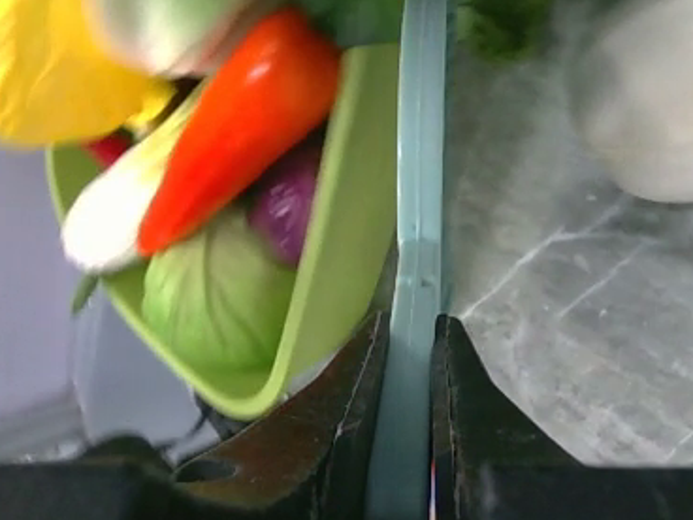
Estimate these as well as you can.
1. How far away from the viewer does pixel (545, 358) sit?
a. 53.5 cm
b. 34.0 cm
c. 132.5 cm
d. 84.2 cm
b
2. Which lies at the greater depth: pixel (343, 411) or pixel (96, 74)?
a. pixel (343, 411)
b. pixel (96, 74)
b
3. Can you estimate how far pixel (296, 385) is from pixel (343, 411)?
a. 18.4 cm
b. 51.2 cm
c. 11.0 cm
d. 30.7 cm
d
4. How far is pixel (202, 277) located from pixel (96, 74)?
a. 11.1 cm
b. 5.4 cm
a
